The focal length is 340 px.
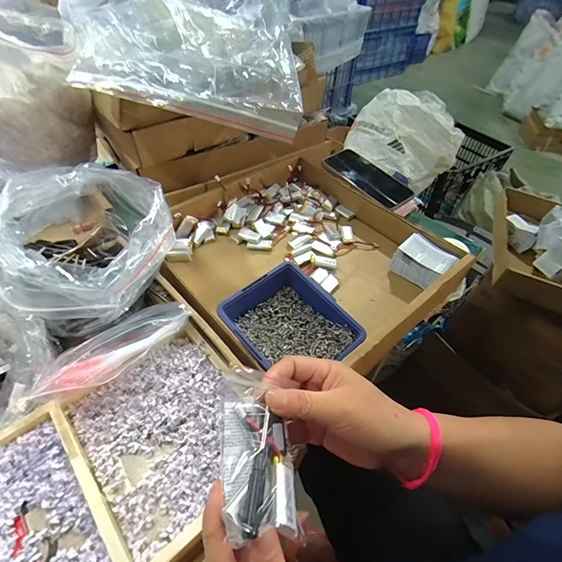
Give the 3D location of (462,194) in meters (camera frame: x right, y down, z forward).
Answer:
(0.834, -0.397, 1.548)

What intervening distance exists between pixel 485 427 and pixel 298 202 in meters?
0.44

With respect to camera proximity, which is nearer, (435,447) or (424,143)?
(435,447)

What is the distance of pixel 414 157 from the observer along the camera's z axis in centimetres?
121.6

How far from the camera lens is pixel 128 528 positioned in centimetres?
29.2

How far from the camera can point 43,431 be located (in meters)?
0.34

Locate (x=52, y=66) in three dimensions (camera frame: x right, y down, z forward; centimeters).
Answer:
(-33.3, -31.2, 49.0)

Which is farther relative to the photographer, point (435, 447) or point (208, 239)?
point (208, 239)

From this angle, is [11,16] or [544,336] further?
[544,336]

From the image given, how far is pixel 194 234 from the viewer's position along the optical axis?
0.55m

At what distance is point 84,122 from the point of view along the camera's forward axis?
21.43 inches

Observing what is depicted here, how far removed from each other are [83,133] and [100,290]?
0.35 meters

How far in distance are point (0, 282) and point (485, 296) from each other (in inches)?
34.74

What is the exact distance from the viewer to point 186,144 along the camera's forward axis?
54.1 cm

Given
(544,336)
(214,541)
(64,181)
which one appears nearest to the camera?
(214,541)

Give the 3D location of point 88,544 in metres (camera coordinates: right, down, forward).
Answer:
(-0.163, 0.222, 0.284)

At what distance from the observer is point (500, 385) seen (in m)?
0.85

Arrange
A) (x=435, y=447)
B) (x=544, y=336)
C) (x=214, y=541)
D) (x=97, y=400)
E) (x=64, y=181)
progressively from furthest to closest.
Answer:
(x=544, y=336), (x=64, y=181), (x=97, y=400), (x=435, y=447), (x=214, y=541)

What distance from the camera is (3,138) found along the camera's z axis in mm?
490

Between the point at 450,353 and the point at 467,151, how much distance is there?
1284 millimetres

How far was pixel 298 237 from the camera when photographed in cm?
55.3

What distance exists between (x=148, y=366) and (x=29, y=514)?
0.16 metres

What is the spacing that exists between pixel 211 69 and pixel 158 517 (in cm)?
53.1
